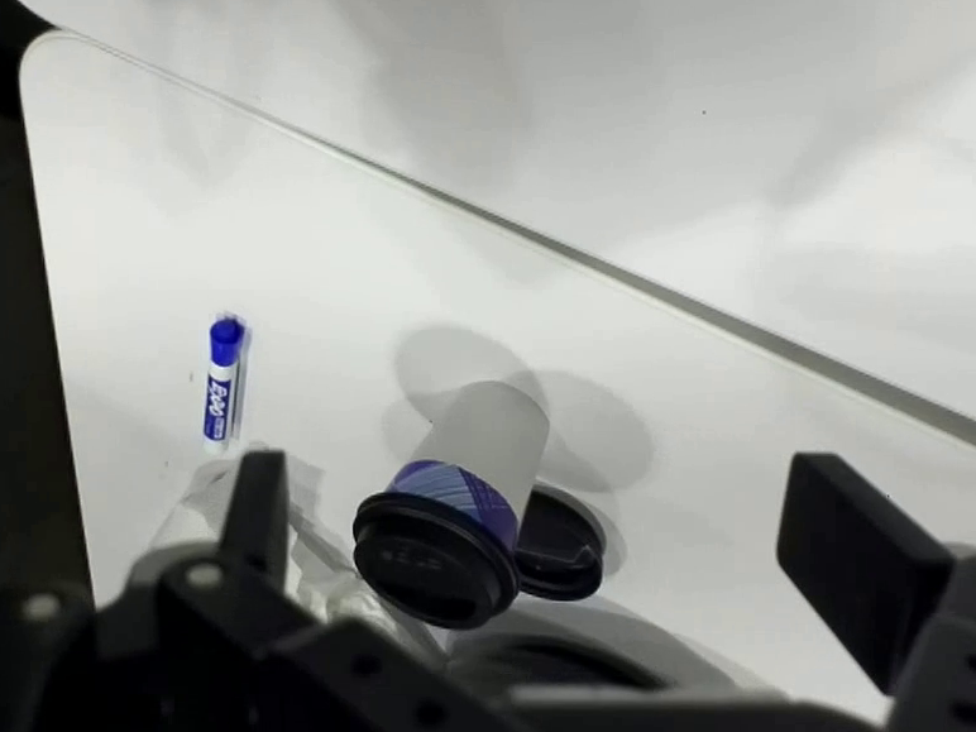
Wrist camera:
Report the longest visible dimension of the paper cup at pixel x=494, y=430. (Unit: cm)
Looks like 11.7 cm.
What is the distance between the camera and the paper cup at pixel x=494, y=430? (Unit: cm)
43.8 cm or so.
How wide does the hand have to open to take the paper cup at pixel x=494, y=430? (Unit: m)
I'd put it at 0.062 m.
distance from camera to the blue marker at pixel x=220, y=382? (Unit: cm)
Maybe 54.6 cm.
